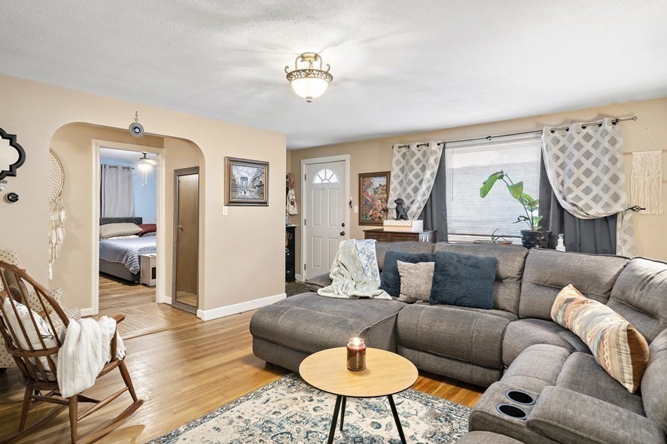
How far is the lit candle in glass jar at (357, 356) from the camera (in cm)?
198.9
